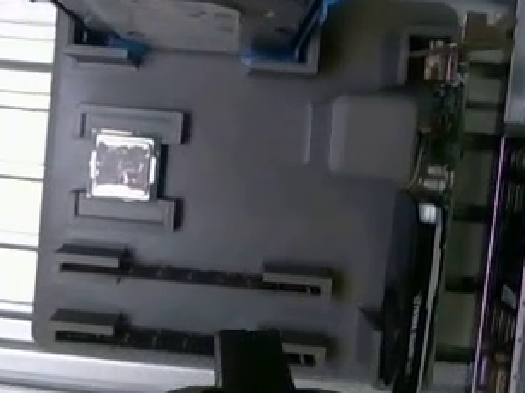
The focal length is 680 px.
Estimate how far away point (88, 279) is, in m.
0.362
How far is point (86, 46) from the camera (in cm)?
33.1
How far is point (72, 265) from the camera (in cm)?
35.4
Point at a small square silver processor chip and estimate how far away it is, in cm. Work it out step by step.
Location: (122, 158)
Endpoints: (89, 163), (156, 169)
Size in the image = √((156 - 89)² + (169 - 163)²) = 67 px
Actual size ≈ 3.5 cm
Depth = focal length · actual size / size in the image = 680 · 3.5 / 67 = 35.5 cm
